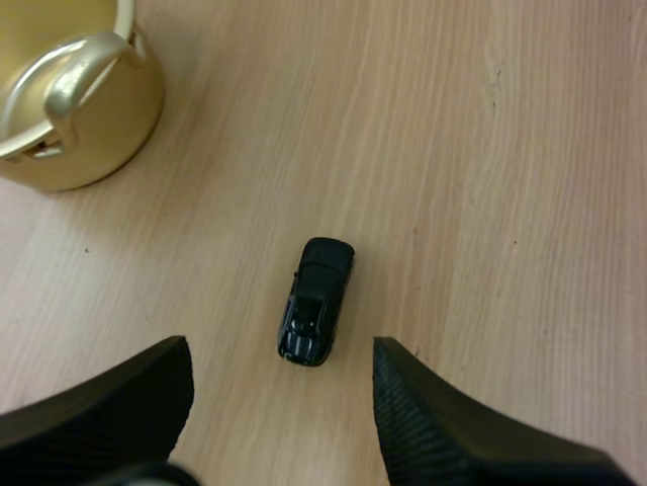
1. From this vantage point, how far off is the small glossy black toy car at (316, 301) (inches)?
about 7.6 in
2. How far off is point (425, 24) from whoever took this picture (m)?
about 0.256 m
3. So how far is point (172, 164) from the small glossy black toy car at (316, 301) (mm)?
about 139 mm
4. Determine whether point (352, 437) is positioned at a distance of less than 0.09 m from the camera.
no
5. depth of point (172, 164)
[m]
about 0.255 m
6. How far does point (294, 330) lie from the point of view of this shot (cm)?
about 19.1 cm
